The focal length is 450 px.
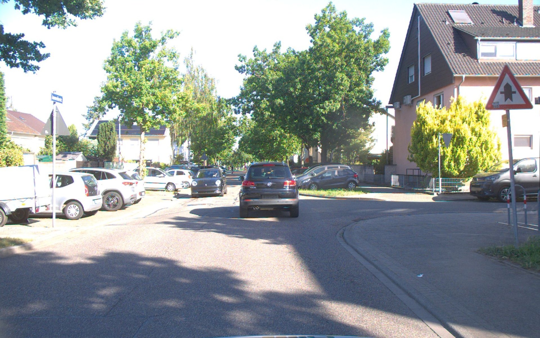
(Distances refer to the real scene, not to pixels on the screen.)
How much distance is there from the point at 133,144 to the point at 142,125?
48319 mm

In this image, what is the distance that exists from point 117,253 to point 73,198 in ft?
24.5

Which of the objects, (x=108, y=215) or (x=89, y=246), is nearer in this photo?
(x=89, y=246)

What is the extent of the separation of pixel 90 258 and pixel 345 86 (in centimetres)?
2542

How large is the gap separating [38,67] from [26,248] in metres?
5.79

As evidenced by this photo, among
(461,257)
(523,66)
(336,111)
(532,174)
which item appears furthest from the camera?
(336,111)

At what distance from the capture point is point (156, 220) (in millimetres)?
13962

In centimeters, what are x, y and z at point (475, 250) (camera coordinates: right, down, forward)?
(352, 141, 794)

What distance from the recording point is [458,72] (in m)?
27.8

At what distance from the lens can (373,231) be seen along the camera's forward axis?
1071cm

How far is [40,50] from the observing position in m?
13.3

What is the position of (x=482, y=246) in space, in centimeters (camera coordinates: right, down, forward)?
(368, 134, 805)

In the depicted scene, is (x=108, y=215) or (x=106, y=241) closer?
(x=106, y=241)

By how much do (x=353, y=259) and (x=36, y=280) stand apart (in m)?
4.87

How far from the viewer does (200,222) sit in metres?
12.9

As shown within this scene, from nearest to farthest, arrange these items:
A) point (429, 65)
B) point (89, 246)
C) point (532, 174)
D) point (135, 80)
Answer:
point (89, 246)
point (532, 174)
point (135, 80)
point (429, 65)

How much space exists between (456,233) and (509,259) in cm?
284

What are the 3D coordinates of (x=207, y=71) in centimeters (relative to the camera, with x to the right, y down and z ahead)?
(-687, -922, 4634)

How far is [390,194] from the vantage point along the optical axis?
23.9m

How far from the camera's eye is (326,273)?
22.1 ft

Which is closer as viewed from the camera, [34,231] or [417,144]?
[34,231]

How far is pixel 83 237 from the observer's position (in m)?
10.8

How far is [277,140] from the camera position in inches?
2831
